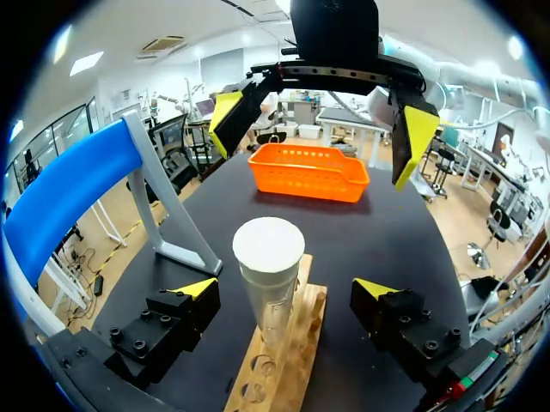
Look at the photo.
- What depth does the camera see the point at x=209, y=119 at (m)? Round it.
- 1.7 meters
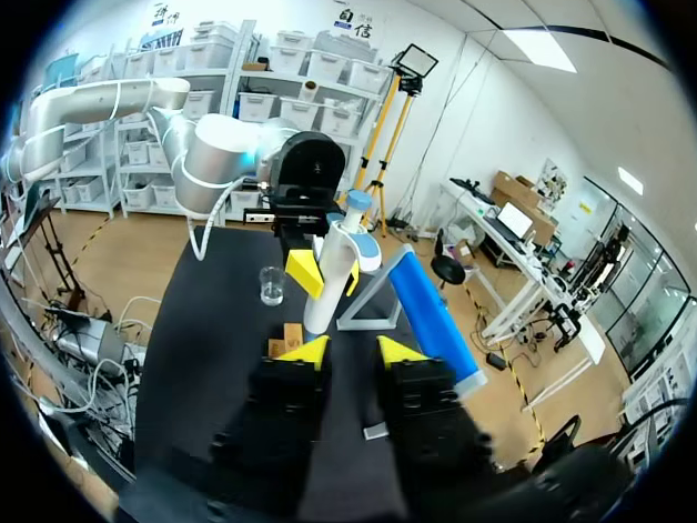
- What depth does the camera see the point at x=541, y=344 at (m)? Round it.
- 1.8 meters
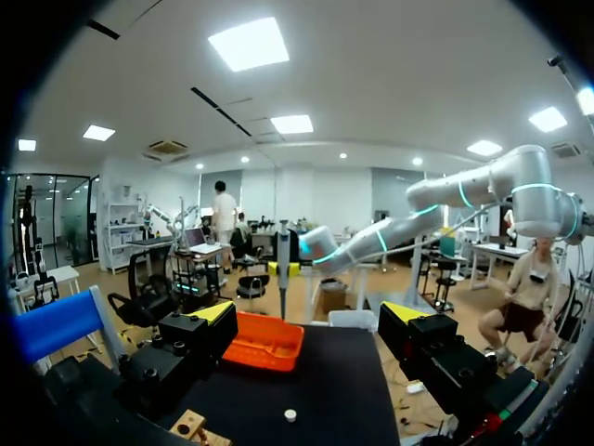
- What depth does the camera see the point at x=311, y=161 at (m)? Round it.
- 4.8 meters
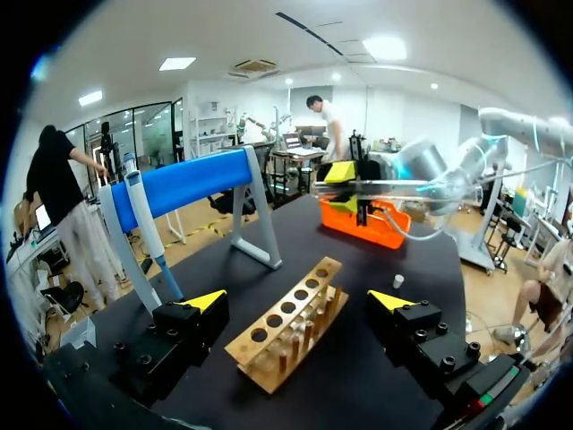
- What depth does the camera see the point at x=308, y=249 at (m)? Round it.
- 0.5 meters
